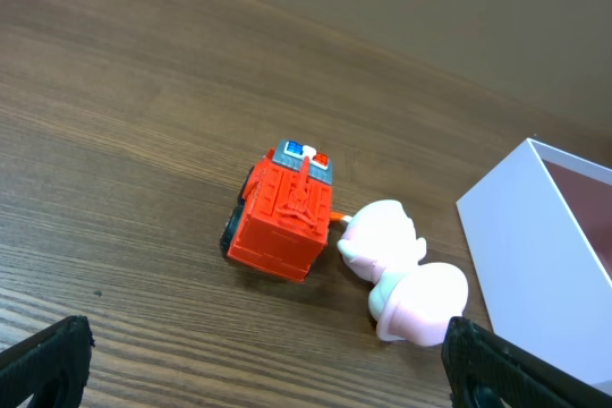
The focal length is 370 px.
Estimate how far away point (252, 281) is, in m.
0.250
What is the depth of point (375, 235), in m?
0.258
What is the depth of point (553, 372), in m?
0.065
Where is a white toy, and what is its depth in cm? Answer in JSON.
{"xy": [418, 295], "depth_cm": 22.2}
